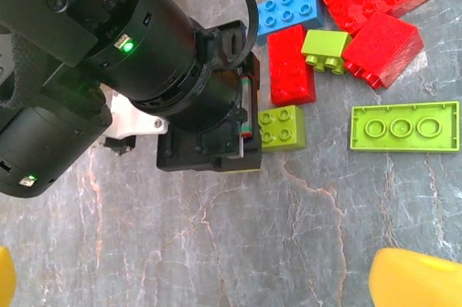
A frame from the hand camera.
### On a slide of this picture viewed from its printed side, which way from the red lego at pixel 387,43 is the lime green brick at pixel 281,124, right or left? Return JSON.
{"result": "left"}

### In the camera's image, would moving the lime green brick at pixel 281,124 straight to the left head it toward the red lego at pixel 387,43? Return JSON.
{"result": "no"}

